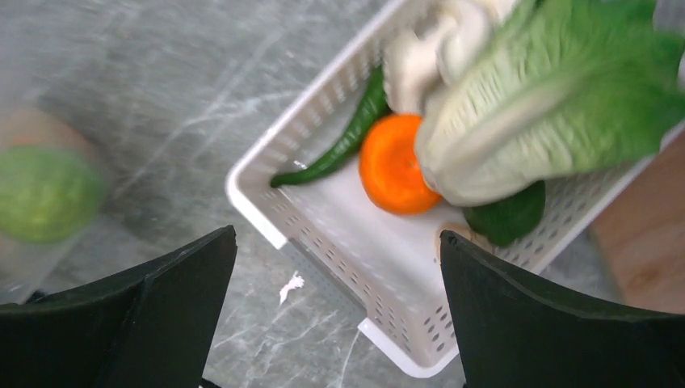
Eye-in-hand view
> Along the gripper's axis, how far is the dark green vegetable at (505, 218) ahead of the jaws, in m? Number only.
0.078
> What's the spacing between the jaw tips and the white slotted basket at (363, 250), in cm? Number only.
18.8
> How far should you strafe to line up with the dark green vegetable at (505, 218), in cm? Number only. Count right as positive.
12.7
